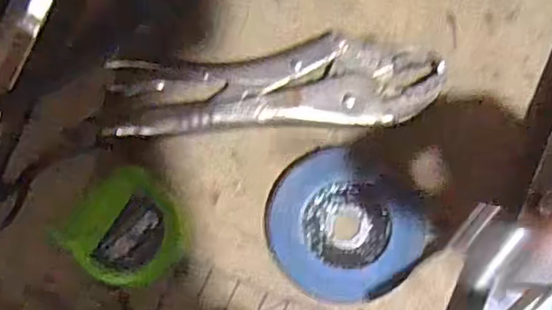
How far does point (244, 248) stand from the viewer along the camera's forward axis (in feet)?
1.21

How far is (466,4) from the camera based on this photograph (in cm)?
37.8

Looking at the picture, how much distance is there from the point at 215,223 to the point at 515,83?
0.704 feet

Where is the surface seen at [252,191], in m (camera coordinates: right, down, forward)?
(-0.014, 0.024, 0.373)

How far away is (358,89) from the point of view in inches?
14.27

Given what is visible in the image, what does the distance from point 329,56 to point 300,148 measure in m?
0.06

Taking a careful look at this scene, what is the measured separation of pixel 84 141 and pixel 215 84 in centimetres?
9.1

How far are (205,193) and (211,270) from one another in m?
0.05

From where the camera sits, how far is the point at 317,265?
353 millimetres

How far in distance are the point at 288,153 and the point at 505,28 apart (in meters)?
0.16

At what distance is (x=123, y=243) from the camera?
1.116 ft

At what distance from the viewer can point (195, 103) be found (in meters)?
0.38

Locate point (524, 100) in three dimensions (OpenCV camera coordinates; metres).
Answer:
(0.162, -0.036, 0.362)

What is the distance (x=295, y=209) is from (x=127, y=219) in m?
0.10

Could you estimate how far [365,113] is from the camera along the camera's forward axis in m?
0.36

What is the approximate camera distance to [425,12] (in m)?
0.38

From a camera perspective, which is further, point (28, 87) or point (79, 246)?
point (28, 87)

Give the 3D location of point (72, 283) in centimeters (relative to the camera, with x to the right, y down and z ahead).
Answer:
(-12.7, 8.3, 37.4)

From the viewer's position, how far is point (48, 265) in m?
0.38
